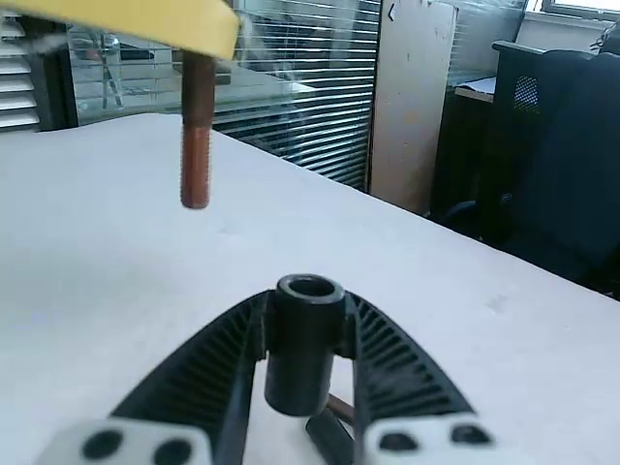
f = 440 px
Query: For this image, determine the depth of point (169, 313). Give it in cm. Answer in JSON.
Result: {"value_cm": 30.8}
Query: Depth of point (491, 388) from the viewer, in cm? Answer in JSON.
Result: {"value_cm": 28.7}
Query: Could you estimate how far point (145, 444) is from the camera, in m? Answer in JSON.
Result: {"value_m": 0.072}
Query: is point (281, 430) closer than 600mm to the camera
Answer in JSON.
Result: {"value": true}
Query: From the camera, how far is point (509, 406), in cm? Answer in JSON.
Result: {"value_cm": 27.6}
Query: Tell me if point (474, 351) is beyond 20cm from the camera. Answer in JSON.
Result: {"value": true}
